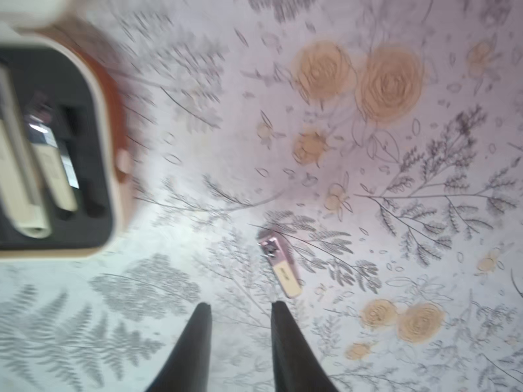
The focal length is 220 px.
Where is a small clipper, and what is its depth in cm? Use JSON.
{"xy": [275, 251], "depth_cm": 14.7}
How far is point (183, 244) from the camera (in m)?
0.15
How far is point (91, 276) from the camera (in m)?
0.15
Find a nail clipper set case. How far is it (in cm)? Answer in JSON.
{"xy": [31, 180], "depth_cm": 12.0}
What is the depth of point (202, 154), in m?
0.13
